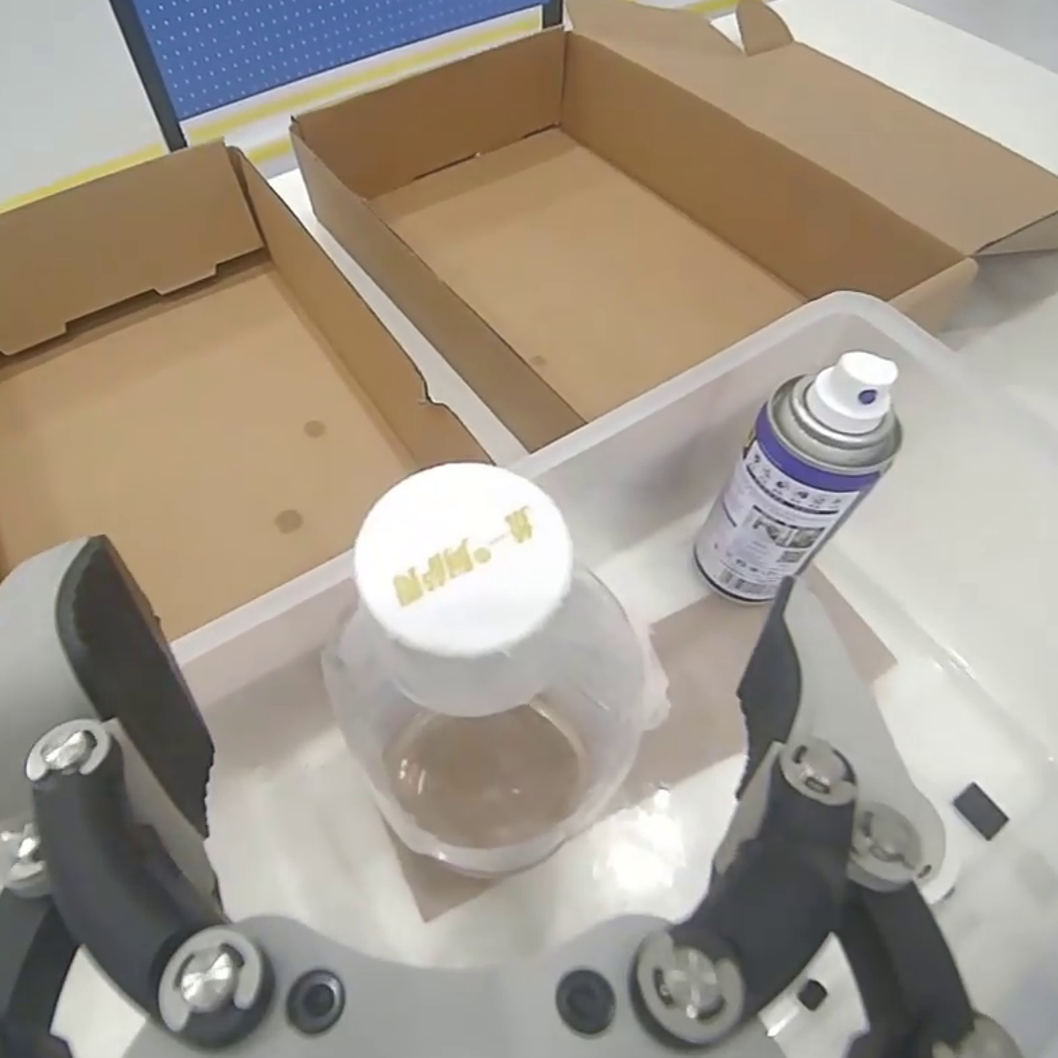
Looking at the blue spray can at x=804, y=474 and the white cap at x=463, y=575, the one further back is the blue spray can.
The true width of the blue spray can at x=804, y=474 is 4.1 centimetres.
